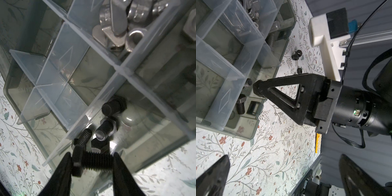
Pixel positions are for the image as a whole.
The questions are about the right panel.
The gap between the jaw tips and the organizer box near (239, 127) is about 14.9 centimeters.
